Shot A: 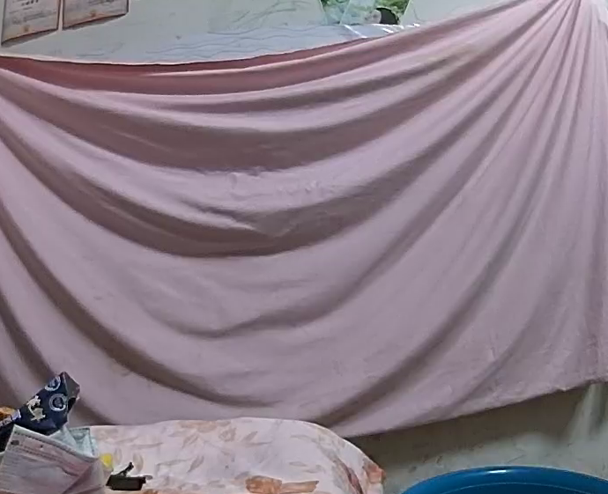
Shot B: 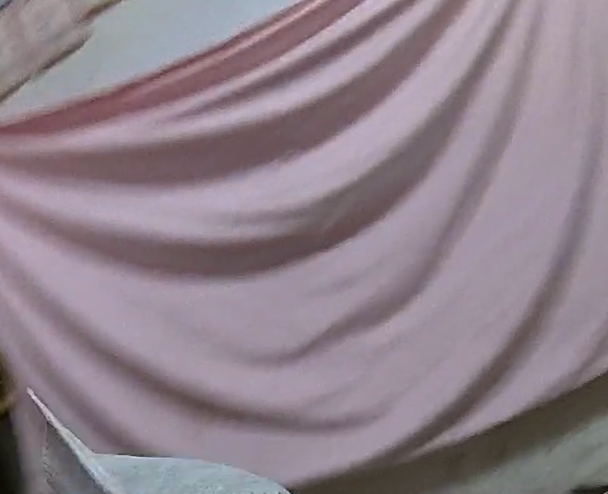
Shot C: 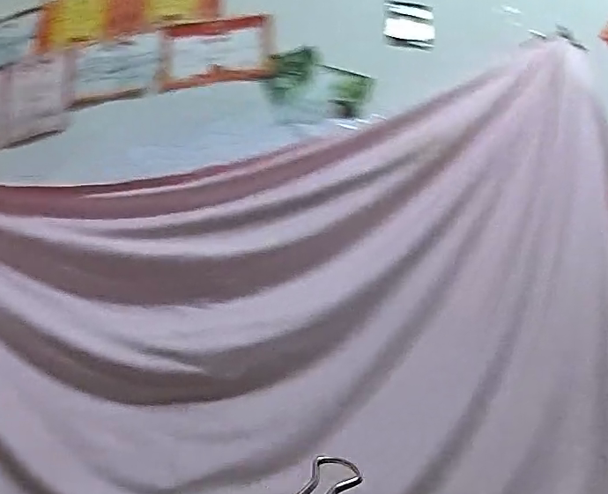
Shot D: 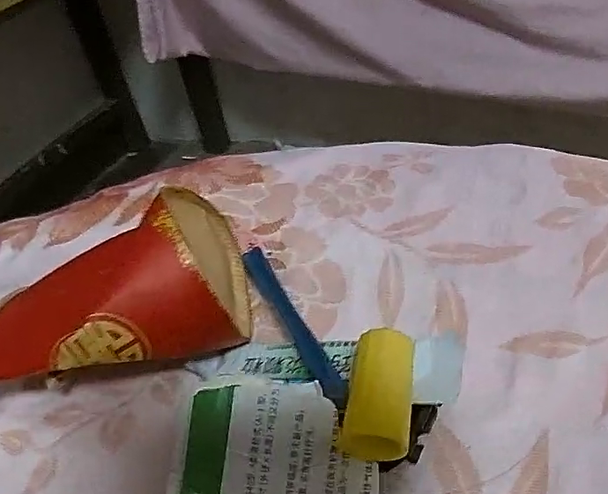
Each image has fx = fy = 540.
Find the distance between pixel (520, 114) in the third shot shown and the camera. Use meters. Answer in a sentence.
The camera is separated from pixel (520, 114) in the third shot shown by 1.19 m.

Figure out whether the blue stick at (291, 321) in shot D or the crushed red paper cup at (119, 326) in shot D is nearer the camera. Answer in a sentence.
In the depth comparison of the crushed red paper cup at (119, 326) in shot D and the blue stick at (291, 321) in shot D, the closer one is the crushed red paper cup.

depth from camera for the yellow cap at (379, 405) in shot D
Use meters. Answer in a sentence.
The yellow cap at (379, 405) in shot D lies at roughly 0.12 m from the camera.

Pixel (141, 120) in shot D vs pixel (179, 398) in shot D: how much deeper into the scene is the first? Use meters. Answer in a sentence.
The difference in camera distance, pixel (141, 120) in shot D minus pixel (179, 398) in shot D, is 1.27 m.

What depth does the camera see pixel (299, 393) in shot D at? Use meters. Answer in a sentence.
Pixel (299, 393) in shot D lies at roughly 0.13 m from the camera.

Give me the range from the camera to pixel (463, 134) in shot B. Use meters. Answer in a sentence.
Pixel (463, 134) in shot B appears at a camera distance of 1.03 m.

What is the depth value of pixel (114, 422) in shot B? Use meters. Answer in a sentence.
Looking through the camera, pixel (114, 422) in shot B is about 1.11 m away.

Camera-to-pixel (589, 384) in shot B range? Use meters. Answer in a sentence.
Pixel (589, 384) in shot B is at a depth of 1.03 m.

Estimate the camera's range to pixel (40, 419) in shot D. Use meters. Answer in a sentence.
Judging by eye, pixel (40, 419) in shot D is 0.14 m from the camera.

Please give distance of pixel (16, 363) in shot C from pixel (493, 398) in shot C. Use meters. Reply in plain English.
Straight-line distance, pixel (16, 363) in shot C to pixel (493, 398) in shot C: 1.02 m.

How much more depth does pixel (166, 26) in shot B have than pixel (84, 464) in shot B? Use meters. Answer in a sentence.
The extra depth of pixel (166, 26) in shot B over pixel (84, 464) in shot B is 1.07 m.

